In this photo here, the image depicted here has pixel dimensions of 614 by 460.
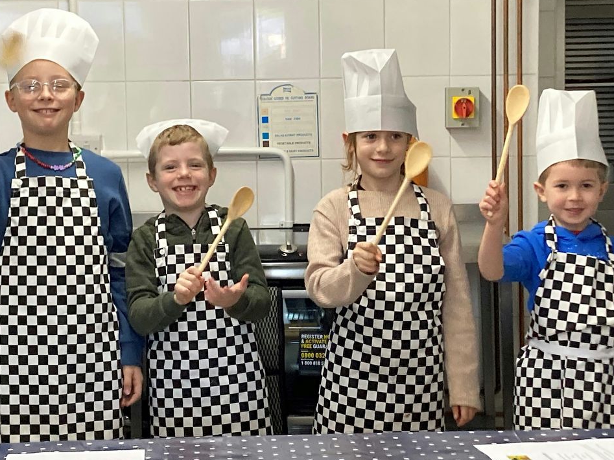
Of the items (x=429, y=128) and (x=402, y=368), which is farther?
(x=429, y=128)

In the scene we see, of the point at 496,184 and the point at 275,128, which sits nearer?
the point at 496,184

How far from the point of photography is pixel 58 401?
1.54 meters

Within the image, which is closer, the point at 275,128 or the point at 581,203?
the point at 581,203

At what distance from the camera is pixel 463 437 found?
1118 millimetres

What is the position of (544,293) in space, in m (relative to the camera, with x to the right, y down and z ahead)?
(0.44, 0.12, 1.59)

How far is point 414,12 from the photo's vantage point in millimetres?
2482

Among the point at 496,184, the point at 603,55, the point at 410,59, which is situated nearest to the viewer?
the point at 496,184

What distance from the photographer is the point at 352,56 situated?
1.67 m

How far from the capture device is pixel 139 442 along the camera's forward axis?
111cm

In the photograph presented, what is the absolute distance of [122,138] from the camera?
2486mm

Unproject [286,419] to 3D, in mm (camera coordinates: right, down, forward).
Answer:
(-49, 448, 2022)

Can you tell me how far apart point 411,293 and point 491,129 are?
1.07 metres

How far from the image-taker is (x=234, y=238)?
5.36 feet

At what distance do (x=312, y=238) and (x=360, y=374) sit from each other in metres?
0.27

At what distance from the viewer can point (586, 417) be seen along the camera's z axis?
1.54 m

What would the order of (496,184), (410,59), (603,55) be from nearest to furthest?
1. (496,184)
2. (410,59)
3. (603,55)

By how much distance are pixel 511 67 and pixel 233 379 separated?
4.49 feet

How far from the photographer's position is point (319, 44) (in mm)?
2481

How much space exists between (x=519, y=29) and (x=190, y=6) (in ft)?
3.04

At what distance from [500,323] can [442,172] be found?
615 mm

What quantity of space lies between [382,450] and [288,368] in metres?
0.96

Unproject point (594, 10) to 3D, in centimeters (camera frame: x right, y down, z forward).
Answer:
(96, -73, 287)
